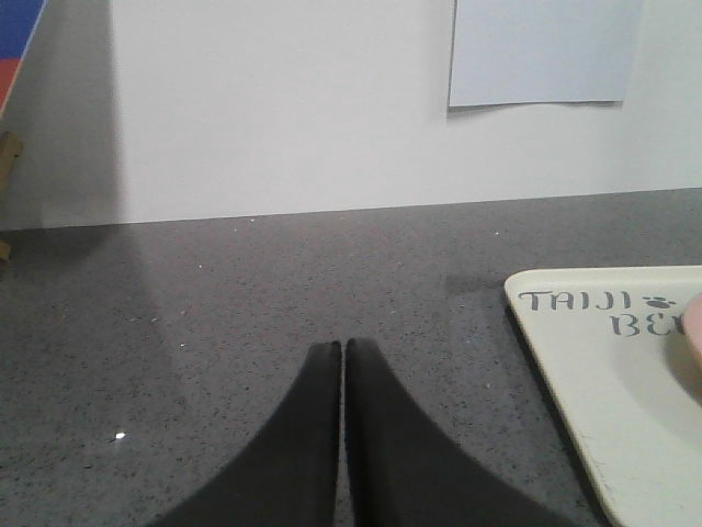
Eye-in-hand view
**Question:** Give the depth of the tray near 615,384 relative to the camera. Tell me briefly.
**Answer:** Maybe 12.3 inches.

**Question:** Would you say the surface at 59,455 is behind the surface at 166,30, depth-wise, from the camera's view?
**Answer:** no

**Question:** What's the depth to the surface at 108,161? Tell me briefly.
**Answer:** The surface at 108,161 sits about 24.3 inches away.

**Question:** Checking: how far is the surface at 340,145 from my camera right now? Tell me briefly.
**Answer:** The camera is 24.8 inches from the surface at 340,145.

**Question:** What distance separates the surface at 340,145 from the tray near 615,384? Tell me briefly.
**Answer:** About 15.8 inches.

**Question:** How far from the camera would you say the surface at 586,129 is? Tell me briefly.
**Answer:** That's 25.2 inches.

